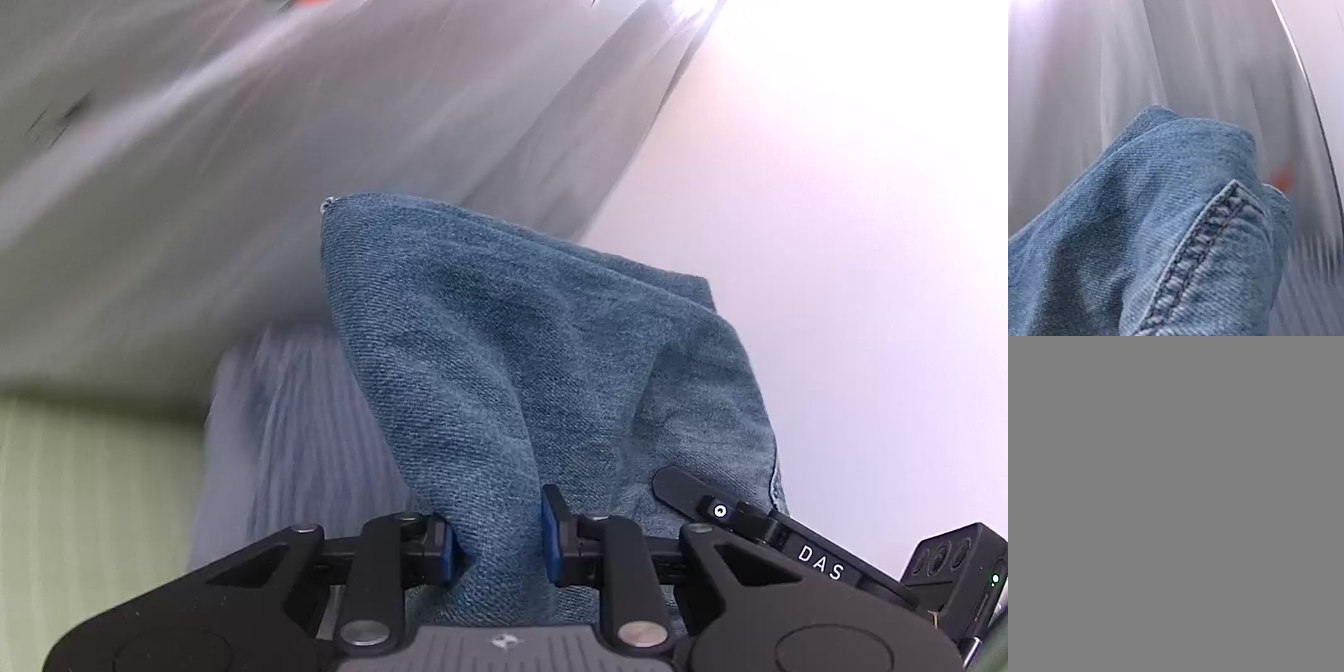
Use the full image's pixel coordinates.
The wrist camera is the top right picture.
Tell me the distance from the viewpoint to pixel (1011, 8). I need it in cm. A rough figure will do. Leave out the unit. 49
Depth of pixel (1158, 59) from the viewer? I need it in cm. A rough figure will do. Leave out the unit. 48
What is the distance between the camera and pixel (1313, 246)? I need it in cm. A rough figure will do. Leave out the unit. 45
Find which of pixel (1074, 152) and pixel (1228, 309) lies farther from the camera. pixel (1074, 152)
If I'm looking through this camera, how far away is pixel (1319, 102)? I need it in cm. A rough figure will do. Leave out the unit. 49
